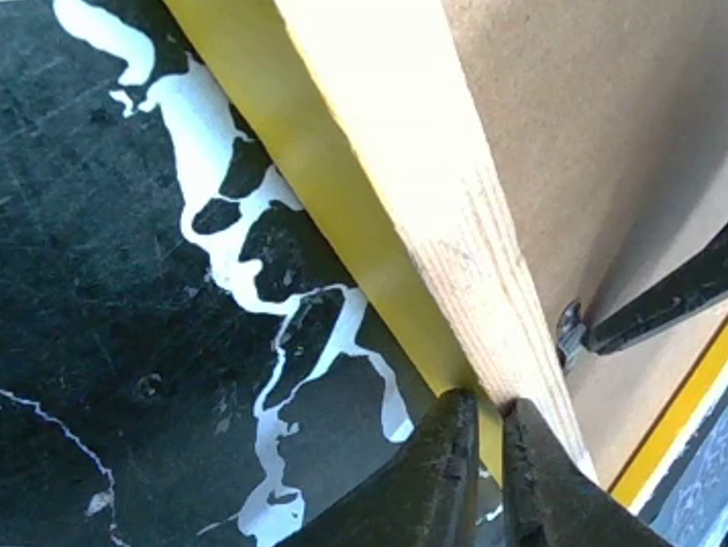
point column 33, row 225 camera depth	3.4 inches
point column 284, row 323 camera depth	4.8 inches
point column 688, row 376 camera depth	10.8 inches
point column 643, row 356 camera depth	9.0 inches
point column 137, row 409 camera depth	4.3 inches
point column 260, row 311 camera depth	4.6 inches
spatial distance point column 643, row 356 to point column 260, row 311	5.6 inches
